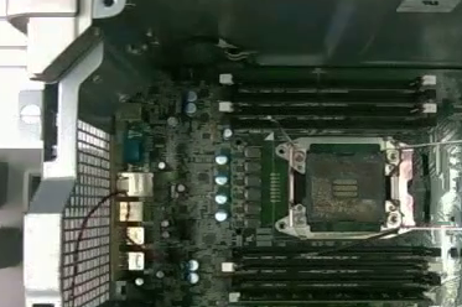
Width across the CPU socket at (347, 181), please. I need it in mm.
About 88 mm
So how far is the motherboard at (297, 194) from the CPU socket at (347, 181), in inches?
About 1.5 in
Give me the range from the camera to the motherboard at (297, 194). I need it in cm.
About 36.7 cm
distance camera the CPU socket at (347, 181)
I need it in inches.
About 14.4 in
